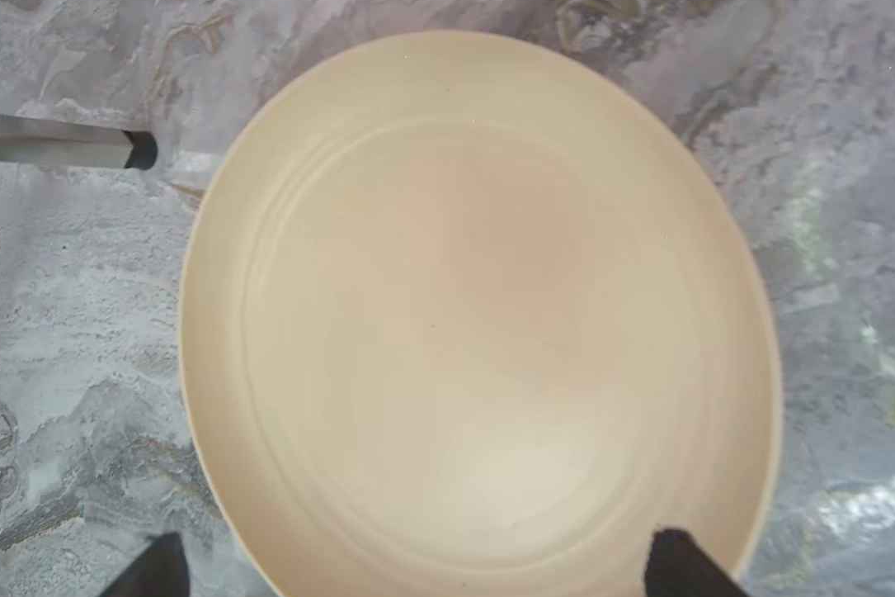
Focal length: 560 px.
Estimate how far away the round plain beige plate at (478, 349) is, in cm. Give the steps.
Actual size: about 20.1 cm
Edge pixels: (273, 585), (681, 146)
Size in pixels = sqrt((681 - 273)^2 + (585 - 146)^2) = 599 px
Depth = focal length * actual size / size in pixels = 560 * 20.1 / 599 = 18.8 cm
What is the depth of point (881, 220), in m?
0.15
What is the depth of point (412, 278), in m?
0.20
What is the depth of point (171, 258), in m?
0.25
